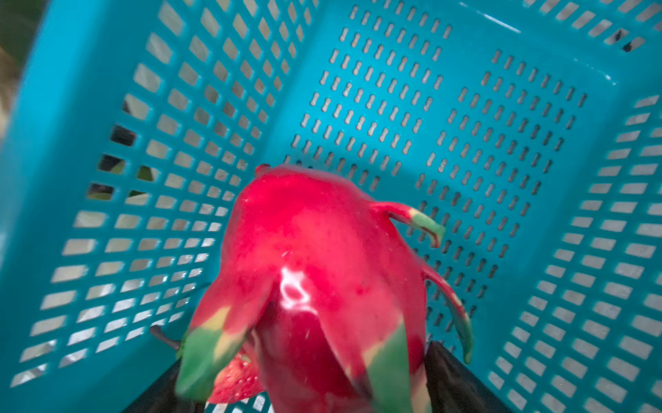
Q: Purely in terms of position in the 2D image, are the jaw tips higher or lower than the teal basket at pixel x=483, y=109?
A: In the 2D image, the jaw tips appear lower than the teal basket at pixel x=483, y=109.
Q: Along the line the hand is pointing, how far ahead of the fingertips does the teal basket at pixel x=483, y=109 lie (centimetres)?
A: Approx. 11.3 cm.
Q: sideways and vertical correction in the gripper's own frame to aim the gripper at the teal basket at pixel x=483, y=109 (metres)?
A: It's 0.110 m to the right and 0.076 m up in the gripper's frame.
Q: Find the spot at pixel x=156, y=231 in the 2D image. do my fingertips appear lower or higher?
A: The fingertips are lower in the 2D image.
